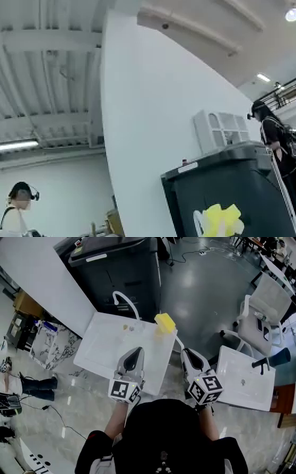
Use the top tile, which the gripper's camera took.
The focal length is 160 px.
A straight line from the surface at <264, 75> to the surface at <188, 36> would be 3.11 m long.
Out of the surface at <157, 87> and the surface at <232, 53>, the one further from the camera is the surface at <232, 53>.
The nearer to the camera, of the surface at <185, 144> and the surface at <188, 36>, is the surface at <185, 144>.
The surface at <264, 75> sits 5.01 m from the camera.
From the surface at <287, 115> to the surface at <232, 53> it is 3.34 m.
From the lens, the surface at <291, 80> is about 4.13 m away.
